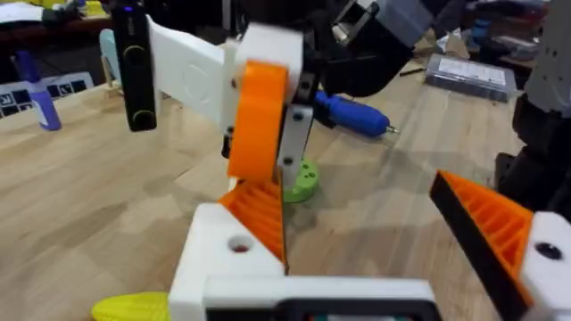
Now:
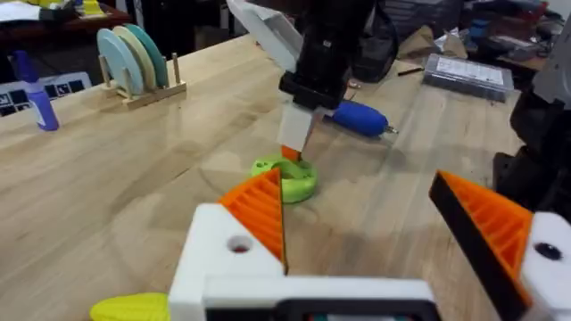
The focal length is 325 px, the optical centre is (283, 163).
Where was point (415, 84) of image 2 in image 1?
[417, 84]
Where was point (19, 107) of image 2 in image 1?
[21, 107]
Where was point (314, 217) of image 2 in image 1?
[315, 216]
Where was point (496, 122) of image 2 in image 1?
[498, 122]
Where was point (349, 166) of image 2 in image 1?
[350, 166]
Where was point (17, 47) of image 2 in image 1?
[19, 48]
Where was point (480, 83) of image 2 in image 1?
[482, 83]
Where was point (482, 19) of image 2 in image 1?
[484, 19]
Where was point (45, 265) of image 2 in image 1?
[47, 264]
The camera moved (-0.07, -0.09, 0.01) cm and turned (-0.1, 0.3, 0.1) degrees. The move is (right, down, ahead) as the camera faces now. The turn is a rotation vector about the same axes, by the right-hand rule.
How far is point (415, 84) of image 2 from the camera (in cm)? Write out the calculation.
In image 1: (417, 84)
Lens distortion: small
Corrected for the turn = (417, 84) rotated by (0.1, -0.3, -0.1) degrees = (415, 83)
Shift in y = 83 - 84 = -1 px, too small to triangulate
Depth by eye ≈ 79.0 cm
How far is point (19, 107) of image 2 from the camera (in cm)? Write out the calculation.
In image 1: (21, 107)
Lens distortion: small
Corrected for the turn = (21, 107) rotated by (0.1, -0.3, -0.1) degrees = (18, 107)
Shift in x = 18 - 19 = -1 px, too small to triangulate
Depth by eye ≈ 129.1 cm
